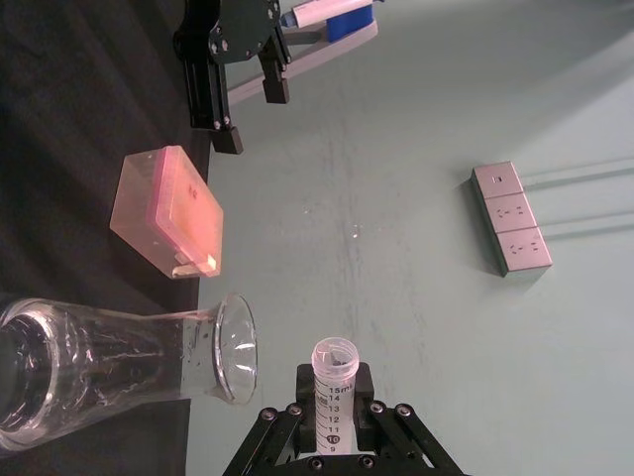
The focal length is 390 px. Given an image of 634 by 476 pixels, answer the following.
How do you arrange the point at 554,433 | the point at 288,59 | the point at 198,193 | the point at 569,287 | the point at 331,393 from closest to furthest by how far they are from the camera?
the point at 331,393 → the point at 288,59 → the point at 198,193 → the point at 554,433 → the point at 569,287

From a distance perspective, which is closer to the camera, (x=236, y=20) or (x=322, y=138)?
(x=236, y=20)

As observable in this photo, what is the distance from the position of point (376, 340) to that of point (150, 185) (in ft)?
1.835

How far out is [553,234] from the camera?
2.635 ft

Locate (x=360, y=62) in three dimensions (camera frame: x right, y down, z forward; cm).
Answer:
(12.7, -50.2, 110.9)

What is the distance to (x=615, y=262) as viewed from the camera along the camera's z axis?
2.494 ft

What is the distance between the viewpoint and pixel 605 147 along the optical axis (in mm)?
873

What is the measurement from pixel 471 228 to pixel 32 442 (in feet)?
2.697

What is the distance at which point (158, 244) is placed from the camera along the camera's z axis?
0.347 metres

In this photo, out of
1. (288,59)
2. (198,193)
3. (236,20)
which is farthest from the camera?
(198,193)

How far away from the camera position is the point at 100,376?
150 millimetres

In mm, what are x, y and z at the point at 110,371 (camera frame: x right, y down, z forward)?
(-79, 51, 150)

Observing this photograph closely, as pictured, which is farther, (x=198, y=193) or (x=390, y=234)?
(x=390, y=234)

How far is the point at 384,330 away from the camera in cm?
76.9

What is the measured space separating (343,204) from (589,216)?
52.0cm

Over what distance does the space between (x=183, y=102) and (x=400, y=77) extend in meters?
0.733

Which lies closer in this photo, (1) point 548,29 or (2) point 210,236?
(2) point 210,236

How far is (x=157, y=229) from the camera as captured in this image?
1.064 ft

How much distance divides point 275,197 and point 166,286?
0.563m

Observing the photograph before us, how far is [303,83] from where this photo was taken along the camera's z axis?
1107mm

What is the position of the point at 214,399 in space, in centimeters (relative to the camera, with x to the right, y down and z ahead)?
(-19.9, 31.6, 76.6)

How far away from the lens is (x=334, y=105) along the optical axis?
1050 millimetres

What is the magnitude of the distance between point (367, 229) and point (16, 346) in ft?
2.509
